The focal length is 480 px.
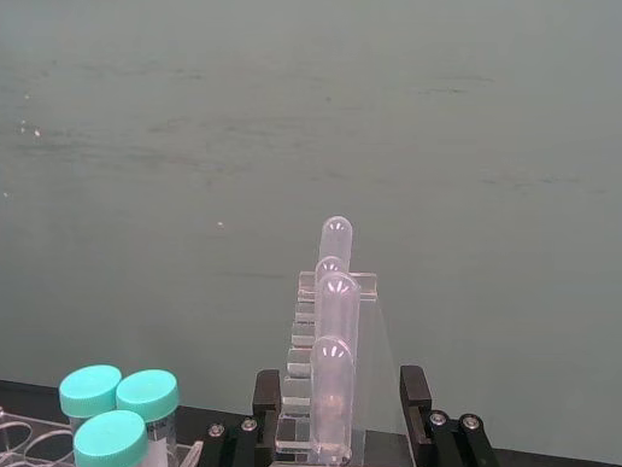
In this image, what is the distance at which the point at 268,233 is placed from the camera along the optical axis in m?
0.772

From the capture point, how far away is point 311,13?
0.648 m

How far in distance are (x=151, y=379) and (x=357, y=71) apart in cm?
51.7

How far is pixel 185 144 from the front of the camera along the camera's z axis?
2.461 feet

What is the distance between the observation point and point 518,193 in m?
0.670

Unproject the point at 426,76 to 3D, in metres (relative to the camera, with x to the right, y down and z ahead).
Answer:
(0.158, -0.215, 0.643)

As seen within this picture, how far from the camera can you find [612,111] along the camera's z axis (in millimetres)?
609

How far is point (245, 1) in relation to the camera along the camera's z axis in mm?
660

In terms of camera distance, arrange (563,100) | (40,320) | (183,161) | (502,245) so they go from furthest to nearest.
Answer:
(40,320), (183,161), (502,245), (563,100)

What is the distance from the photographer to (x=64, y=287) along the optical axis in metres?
0.882

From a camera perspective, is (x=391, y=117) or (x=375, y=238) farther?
(x=375, y=238)

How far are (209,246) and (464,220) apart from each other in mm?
413

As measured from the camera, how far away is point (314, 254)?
76.9 centimetres

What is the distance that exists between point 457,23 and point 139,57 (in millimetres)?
467

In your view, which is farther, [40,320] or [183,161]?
[40,320]

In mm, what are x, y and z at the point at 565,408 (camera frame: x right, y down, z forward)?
(422, 290, 778)

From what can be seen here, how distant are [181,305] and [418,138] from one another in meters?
0.499

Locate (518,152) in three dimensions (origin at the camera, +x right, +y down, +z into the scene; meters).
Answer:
(0.290, -0.113, 0.651)

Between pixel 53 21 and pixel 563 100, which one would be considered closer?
pixel 563 100

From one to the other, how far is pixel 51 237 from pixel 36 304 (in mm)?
151

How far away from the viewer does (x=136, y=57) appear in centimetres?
71.9

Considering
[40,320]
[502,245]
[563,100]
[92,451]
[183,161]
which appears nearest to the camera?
[92,451]

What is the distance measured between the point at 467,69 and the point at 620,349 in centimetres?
48.8
